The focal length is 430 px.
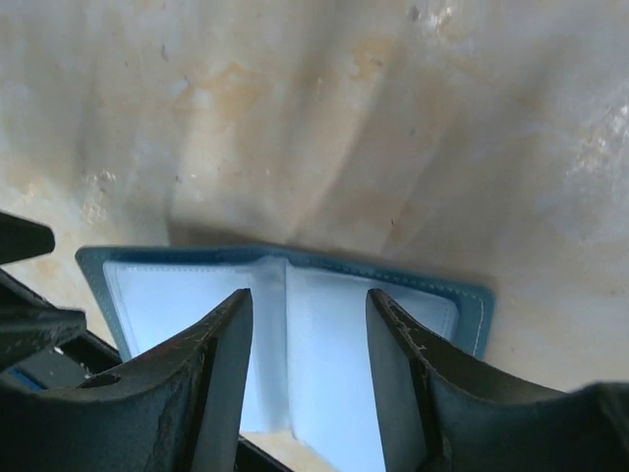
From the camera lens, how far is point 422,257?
0.141 m

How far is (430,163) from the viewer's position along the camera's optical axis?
125 mm

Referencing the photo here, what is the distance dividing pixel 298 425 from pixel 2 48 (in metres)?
0.203

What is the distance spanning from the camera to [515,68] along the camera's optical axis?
0.106m

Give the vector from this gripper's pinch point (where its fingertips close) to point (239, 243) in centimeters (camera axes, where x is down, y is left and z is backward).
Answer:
(-1.9, 2.8, -2.2)

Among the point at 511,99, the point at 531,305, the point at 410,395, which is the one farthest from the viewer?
the point at 531,305

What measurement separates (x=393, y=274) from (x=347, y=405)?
0.065 metres

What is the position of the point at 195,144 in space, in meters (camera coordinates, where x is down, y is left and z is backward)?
(-0.034, 0.044, -0.156)

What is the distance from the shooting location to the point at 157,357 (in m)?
0.087

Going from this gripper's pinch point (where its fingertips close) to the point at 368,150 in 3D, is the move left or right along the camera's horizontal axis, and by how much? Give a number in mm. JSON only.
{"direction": "right", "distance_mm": 18}

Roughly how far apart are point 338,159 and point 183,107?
0.196 feet

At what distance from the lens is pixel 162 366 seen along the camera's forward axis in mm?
82

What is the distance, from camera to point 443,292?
0.468 ft

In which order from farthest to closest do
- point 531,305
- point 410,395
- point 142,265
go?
1. point 142,265
2. point 531,305
3. point 410,395

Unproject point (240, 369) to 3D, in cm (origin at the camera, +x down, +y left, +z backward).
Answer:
(3.7, 2.1, -11.8)

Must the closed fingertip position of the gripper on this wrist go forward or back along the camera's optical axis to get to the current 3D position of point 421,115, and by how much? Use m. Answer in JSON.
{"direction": "back", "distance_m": 0.029}

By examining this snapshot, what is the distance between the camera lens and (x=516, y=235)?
4.92 inches

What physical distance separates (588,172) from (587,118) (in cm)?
1.4

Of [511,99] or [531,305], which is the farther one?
[531,305]

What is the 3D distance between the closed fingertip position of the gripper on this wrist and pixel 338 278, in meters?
0.013

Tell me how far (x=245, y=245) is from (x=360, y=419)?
0.087m

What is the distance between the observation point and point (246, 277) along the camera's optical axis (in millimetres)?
159

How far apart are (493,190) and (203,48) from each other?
0.100 m

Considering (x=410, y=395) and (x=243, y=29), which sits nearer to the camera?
(x=410, y=395)

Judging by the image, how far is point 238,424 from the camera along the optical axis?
115 millimetres

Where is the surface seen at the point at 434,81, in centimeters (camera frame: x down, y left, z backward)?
(-4.2, -3.3, -11.4)
